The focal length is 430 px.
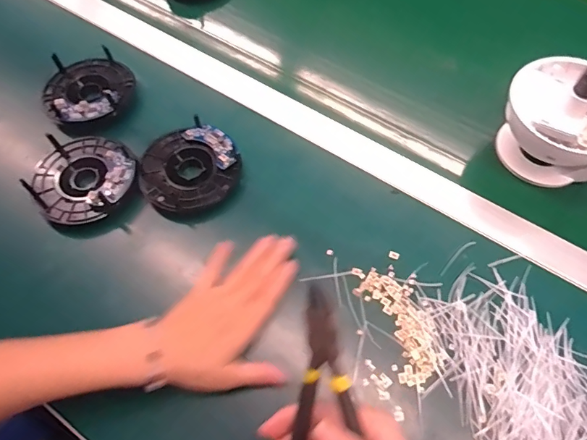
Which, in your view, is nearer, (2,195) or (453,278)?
(453,278)

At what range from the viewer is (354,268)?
402mm

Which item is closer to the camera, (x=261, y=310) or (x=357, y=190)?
(x=261, y=310)

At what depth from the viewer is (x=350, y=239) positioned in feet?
1.378

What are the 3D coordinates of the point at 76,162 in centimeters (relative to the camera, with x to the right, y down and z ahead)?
(-22.4, -5.9, 44.5)

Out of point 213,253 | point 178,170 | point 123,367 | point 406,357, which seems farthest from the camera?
point 178,170

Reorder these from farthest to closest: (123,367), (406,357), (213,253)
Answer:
(213,253), (406,357), (123,367)

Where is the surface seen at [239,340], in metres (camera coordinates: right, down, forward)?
(-0.044, 0.100, 0.355)

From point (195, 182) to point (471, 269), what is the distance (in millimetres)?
282

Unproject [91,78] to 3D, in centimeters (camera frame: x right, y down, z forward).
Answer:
(-23.7, -16.6, 50.6)

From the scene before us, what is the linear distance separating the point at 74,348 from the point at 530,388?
36.2 cm

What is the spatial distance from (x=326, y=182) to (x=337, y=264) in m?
0.096

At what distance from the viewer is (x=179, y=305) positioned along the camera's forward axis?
14.31 inches

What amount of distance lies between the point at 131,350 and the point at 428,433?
0.241 m

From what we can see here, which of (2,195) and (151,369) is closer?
(151,369)

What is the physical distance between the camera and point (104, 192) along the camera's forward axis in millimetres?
411

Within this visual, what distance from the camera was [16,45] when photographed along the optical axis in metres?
0.648

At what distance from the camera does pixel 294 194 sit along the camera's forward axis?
1.474 ft

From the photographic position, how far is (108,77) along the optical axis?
509 millimetres

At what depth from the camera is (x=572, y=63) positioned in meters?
0.426

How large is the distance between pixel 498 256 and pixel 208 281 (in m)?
0.274

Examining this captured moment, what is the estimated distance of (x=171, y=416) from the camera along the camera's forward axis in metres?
0.344
